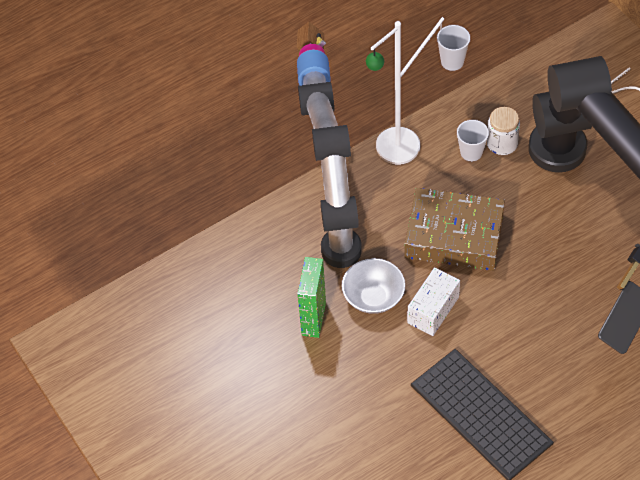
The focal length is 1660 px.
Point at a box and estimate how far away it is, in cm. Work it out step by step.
Position in the image: (454, 229)
Edge pixels: (409, 222), (499, 235)
Size in pixels = sqrt((499 - 409)^2 + (235 - 222)^2) = 91 px
Physical size: about 20.3 cm
Depth = focal length * physical size / size in pixels = 1660 * 20.3 / 91 = 370.3 cm
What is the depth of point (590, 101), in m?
3.523
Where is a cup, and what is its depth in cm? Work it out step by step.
Position in the image: (453, 46)
Edge pixels: (453, 25), (453, 70)
Size in pixels = 70 - 25 = 45 px
Physical size: about 10.2 cm
Depth = focal length * physical size / size in pixels = 1660 * 10.2 / 45 = 376.3 cm
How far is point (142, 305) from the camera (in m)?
3.694
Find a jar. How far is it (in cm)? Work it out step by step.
Position in the image: (503, 130)
Edge pixels: (502, 154), (505, 107)
Size in pixels = sqrt((505 - 502)^2 + (154 - 107)^2) = 47 px
Physical size: about 11.2 cm
Depth = focal length * physical size / size in pixels = 1660 * 11.2 / 47 = 395.6 cm
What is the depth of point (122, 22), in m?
5.062
